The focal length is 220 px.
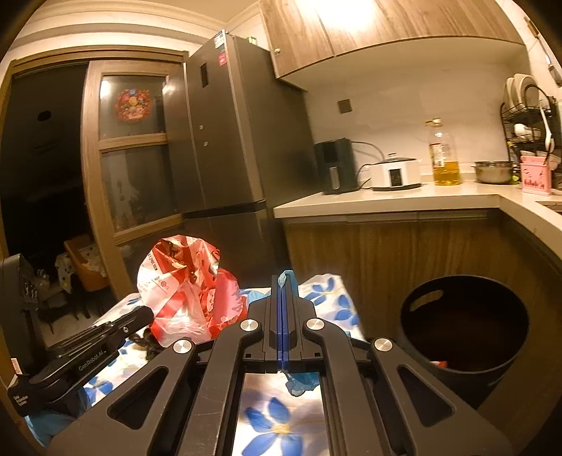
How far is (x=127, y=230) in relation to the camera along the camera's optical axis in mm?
1106

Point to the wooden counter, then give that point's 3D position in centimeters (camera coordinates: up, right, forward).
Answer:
(386, 200), at (10.6, 38.9, 72.0)

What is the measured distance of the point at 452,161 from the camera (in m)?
0.764

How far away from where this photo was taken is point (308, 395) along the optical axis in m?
0.229

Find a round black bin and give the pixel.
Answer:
[464, 322]

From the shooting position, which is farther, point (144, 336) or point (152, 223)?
point (152, 223)

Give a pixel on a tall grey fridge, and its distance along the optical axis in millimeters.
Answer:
(224, 140), 926 millimeters

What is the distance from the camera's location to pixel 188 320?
0.589 feet

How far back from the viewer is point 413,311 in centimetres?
30.4

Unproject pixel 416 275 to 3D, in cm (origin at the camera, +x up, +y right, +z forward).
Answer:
(-18.3, 54.2, 72.6)

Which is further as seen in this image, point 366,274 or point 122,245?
point 122,245

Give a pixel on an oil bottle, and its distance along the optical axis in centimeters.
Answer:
(444, 154), 77.3 centimeters

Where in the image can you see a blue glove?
(301, 381)

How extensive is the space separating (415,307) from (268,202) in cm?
79.3

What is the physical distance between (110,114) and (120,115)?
0.078 metres

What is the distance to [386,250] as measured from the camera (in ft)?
2.557

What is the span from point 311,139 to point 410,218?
0.906 metres

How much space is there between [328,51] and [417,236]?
3.217 feet

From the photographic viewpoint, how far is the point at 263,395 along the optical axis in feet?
0.775

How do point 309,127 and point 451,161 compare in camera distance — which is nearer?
point 451,161

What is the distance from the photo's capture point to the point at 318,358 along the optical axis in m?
0.062

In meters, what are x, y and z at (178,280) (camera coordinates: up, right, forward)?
(-0.053, -0.104, 0.203)
